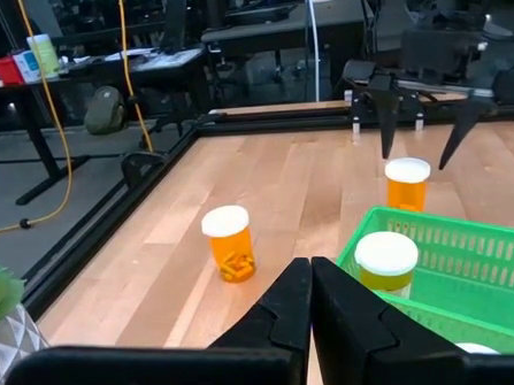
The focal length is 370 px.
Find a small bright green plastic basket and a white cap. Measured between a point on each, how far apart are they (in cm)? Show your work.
Small bright green plastic basket: at (490, 287), depth ≈ 32.3 cm
White cap: at (385, 254), depth ≈ 28.0 cm
Gap across the image ≈ 11.1 cm
Depth gap = 32.3 - 28.0 = 4.3 cm
Total distance = √(gap across the image² + depth gap²) = √(11.1² + 4.3²) = 11.9 cm
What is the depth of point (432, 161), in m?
0.532
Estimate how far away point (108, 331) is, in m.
0.340
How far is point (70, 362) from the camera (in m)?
0.036
